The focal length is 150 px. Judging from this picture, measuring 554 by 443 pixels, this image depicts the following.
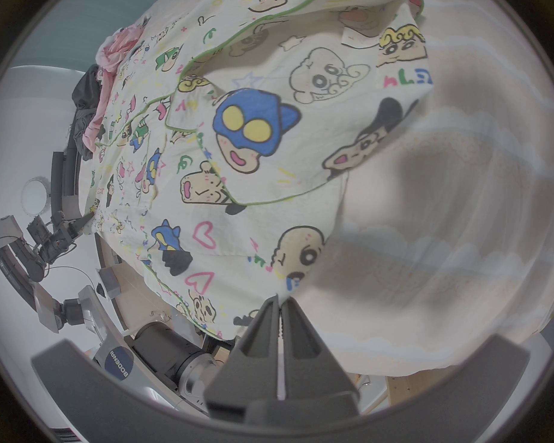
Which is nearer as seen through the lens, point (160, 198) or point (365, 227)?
point (365, 227)

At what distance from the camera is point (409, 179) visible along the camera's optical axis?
6.6 centimetres

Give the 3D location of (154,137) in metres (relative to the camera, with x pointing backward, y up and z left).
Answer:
(-0.134, 0.095, 0.139)

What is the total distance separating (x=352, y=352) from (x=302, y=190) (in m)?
0.13

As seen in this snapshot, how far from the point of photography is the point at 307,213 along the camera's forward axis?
85 mm

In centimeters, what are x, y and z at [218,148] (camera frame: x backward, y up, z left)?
(-8.2, 4.2, 3.4)

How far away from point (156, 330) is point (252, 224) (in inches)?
17.73

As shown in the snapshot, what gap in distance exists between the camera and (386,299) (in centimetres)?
7.9

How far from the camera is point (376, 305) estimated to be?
8.2 cm

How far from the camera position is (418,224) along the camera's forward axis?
66 millimetres

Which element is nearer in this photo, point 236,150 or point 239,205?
point 236,150

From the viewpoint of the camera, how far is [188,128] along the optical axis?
99mm

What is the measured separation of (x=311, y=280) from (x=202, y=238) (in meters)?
0.08

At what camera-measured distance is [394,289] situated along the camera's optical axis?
76 mm

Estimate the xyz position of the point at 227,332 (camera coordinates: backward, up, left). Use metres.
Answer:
(-0.125, -0.107, 0.047)

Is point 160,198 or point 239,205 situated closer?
point 239,205

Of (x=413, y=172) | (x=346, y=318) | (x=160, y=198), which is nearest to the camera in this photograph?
(x=413, y=172)

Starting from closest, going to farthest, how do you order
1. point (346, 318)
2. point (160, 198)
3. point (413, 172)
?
point (413, 172) < point (346, 318) < point (160, 198)

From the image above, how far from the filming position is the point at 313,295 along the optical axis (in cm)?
9.9

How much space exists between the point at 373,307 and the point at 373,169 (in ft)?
0.28

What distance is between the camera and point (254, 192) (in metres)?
0.09

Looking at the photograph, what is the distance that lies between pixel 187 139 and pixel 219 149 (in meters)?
0.05

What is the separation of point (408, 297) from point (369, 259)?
0.127 ft
